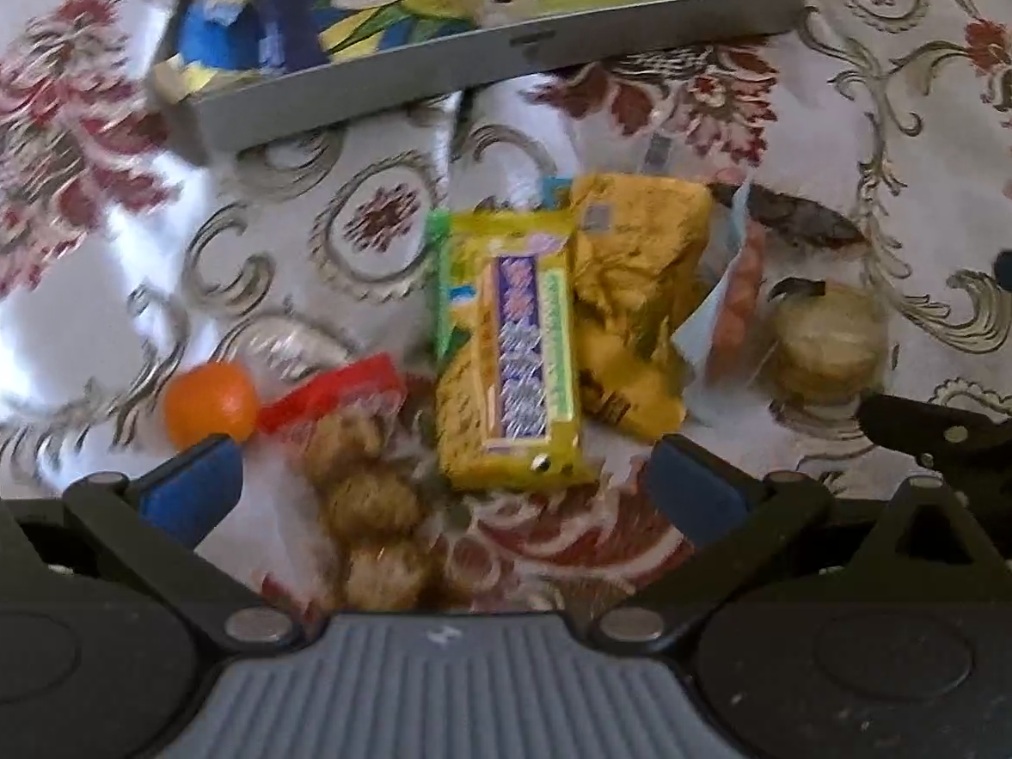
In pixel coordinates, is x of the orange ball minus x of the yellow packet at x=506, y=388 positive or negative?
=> negative
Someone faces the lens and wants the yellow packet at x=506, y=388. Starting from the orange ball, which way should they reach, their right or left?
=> left
